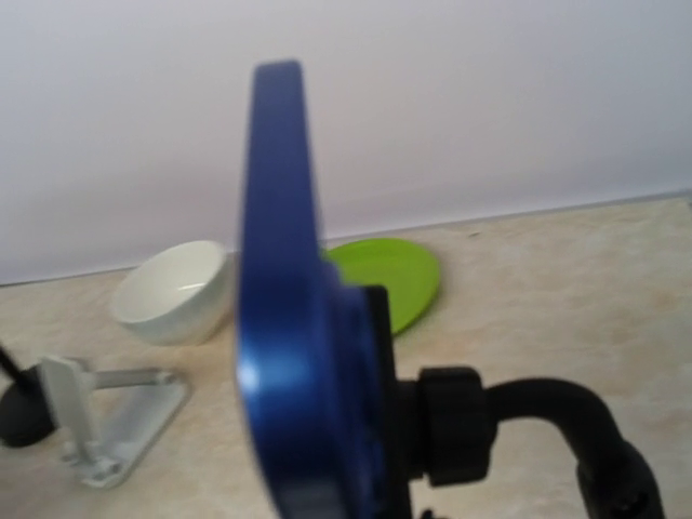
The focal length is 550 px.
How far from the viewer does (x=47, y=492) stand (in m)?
0.409

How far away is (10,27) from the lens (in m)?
0.557

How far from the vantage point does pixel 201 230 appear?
668 millimetres

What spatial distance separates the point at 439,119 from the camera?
505 millimetres

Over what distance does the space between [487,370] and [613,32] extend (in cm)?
29.9

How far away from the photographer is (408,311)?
43.7 cm

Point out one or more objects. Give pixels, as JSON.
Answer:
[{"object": "blue phone", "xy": [279, 325]}]

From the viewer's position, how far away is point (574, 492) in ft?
0.917

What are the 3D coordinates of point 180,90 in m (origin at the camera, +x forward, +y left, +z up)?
(0.555, 0.169, 0.179)

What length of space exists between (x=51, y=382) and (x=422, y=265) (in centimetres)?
32.1

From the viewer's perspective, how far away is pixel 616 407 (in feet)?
1.028

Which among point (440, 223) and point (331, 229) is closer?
point (440, 223)

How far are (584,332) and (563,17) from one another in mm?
259

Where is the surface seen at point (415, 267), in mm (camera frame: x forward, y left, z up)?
(478, -65, -7)

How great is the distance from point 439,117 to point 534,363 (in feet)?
0.822

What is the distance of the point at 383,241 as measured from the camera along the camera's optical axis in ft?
1.699

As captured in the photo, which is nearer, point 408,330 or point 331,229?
point 408,330
